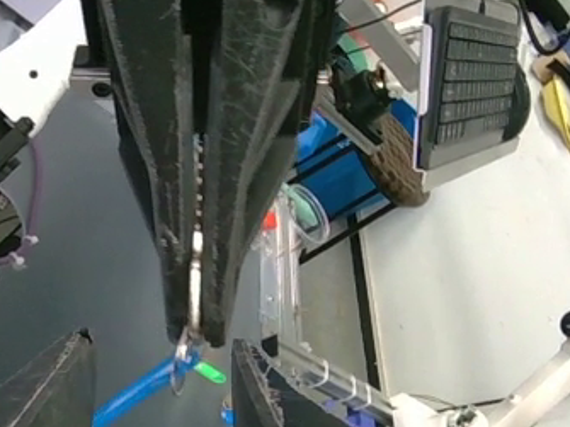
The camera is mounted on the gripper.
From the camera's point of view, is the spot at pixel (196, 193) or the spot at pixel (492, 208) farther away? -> The spot at pixel (492, 208).
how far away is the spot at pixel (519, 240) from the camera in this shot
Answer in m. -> 2.51 m.
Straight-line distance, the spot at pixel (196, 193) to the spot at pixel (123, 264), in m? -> 0.60 m.
